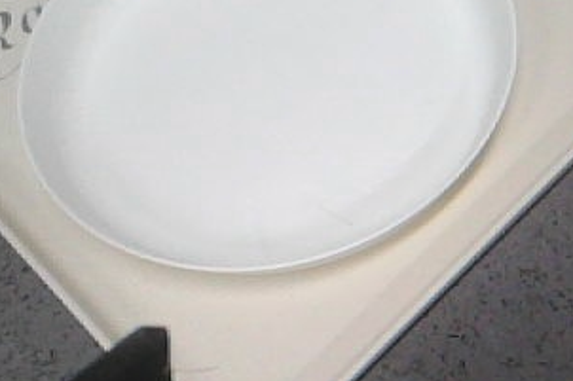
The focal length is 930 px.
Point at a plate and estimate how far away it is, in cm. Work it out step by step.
Location: (268, 72)
Opposite edges: (21, 72), (513, 72)
Size in pixels = 513 - 21 = 492 px
True size: about 18.6 cm
Distance = focal length * true size / size in pixels = 930 * 18.6 / 492 = 35.2 cm
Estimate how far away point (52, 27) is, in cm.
36.8
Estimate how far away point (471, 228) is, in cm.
32.1
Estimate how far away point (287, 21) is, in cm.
37.6
